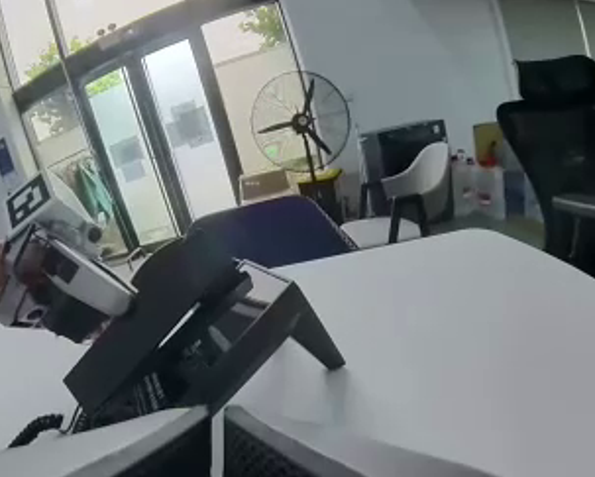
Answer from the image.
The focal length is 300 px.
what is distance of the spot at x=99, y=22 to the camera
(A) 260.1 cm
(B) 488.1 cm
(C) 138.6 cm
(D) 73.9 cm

A

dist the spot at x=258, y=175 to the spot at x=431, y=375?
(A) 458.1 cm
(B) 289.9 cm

B

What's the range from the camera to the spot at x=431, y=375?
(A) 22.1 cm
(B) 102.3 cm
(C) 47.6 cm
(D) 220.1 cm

A

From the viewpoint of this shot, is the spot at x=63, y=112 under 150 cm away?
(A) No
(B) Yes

A

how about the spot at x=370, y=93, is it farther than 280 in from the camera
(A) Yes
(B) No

B

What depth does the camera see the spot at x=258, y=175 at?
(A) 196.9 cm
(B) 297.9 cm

B

